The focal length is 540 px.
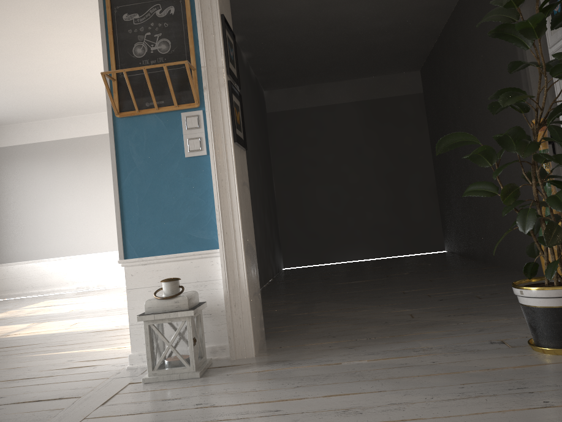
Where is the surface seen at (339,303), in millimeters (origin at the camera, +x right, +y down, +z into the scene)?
(488, 761, 4544)

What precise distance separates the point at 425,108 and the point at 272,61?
284cm

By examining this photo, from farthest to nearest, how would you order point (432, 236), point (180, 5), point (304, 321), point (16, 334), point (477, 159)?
point (432, 236) → point (16, 334) → point (304, 321) → point (180, 5) → point (477, 159)

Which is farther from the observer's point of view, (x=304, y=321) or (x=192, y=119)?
(x=304, y=321)

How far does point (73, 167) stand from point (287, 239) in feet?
12.8

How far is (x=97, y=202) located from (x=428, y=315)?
23.5 feet

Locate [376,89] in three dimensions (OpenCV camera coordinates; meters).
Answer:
(1.60, -2.02, 8.92)

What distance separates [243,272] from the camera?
300 cm

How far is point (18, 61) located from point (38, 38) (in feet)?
2.76

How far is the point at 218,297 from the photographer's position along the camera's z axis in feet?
9.97

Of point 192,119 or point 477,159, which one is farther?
point 192,119

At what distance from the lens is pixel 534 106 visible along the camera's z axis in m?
4.35

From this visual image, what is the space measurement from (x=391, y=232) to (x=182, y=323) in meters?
6.55

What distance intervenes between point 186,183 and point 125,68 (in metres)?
0.77

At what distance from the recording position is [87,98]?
840cm

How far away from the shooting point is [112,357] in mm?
3443

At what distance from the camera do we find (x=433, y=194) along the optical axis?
8798mm

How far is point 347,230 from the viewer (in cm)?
894

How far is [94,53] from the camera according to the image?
21.2 ft

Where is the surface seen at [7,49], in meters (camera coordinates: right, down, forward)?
(-3.07, -1.81, 6.05)

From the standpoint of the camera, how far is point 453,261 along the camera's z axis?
689 cm

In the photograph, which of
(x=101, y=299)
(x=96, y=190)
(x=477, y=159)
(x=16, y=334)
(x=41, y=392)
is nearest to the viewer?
(x=477, y=159)

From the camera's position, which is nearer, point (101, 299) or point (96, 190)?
point (101, 299)
